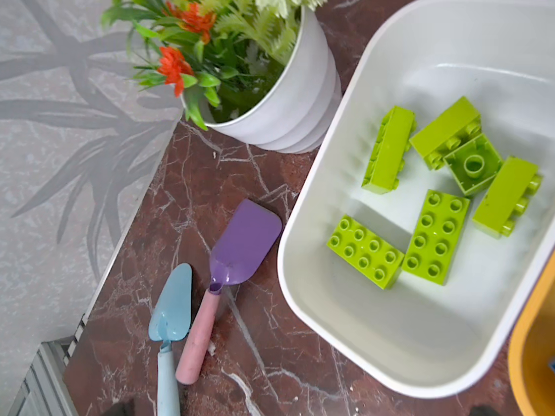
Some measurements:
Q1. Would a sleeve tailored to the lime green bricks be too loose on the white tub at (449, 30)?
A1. no

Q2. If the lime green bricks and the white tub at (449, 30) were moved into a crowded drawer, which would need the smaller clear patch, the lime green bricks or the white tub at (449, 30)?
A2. the lime green bricks

